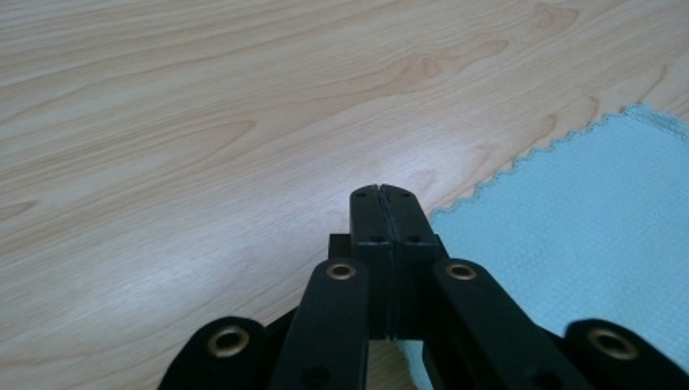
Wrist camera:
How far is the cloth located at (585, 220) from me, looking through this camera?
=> 6.7 inches
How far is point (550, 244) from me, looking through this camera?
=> 6.4 inches
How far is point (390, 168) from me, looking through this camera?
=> 6.8 inches
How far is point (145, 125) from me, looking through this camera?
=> 6.6 inches
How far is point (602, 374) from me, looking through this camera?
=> 2.0 inches
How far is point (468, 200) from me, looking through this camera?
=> 6.6 inches
